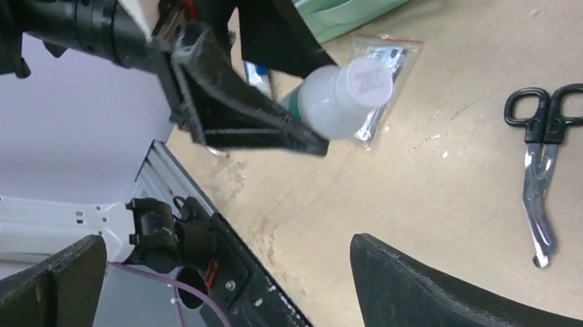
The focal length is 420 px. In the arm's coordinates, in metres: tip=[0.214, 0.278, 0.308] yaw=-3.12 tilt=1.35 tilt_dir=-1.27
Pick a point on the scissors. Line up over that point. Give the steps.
Scissors: at (545, 126)
Where the gripper would land: (517, 291)
Gap right in the image ≈ 0.046 m
Gap up in the image ≈ 0.126 m
Image right, in the arm's axes = (cos(yaw), sin(yaw)) = (cos(-3.12), sin(-3.12)) = (-1.000, -0.022)
Image up, in the arm's axes = (-sin(yaw), cos(yaw)) = (0.022, -1.000)
Move = gap right * image right + gap up * image up = 0.046 * (-1.000, -0.022) + 0.126 * (0.022, -1.000) = (-0.043, -0.127) m
Goal = tip + move = (0.214, 0.278) + (-0.043, -0.127) = (0.171, 0.151) m
Distance to move = sqrt((-0.043)^2 + (-0.127)^2) = 0.134 m
Lined up already (within 0.02 m)? 0.134 >= 0.02, so no
